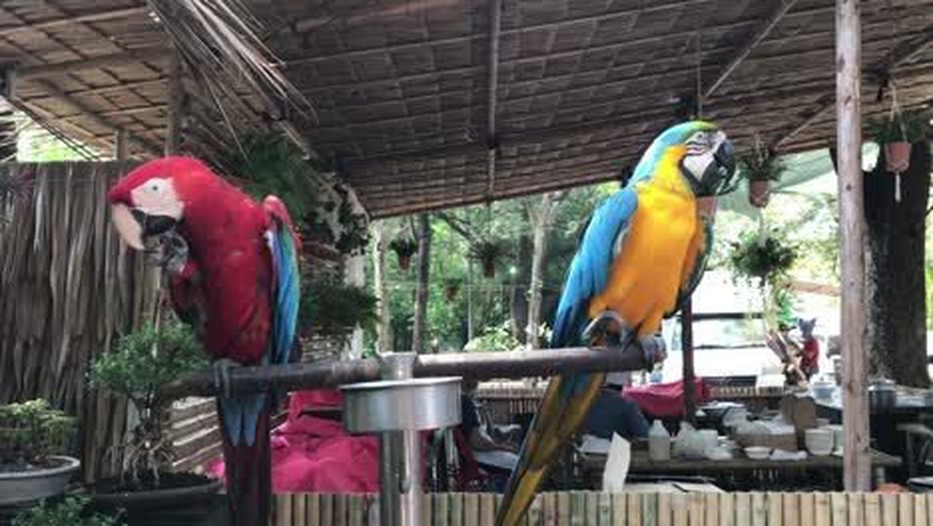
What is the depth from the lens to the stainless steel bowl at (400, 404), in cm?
139.5
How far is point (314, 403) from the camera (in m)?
4.609
